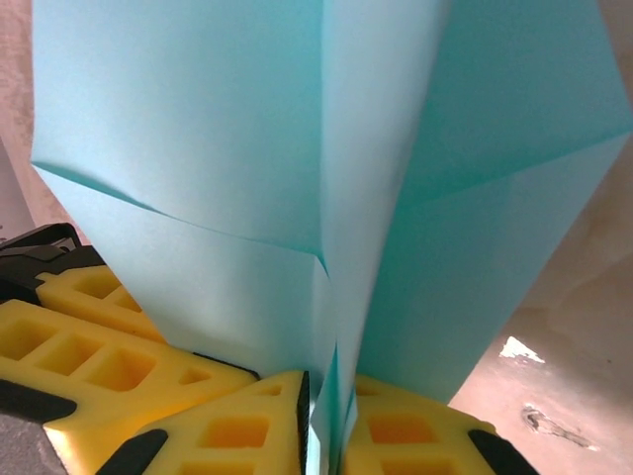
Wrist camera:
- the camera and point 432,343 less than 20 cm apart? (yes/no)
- yes
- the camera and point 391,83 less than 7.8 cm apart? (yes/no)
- yes
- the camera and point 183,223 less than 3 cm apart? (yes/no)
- no
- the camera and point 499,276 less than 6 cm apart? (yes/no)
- no
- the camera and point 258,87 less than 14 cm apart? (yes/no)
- yes
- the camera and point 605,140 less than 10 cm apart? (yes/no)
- yes
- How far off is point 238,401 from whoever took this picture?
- 7.4 cm
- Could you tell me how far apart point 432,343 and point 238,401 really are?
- 4.3 cm
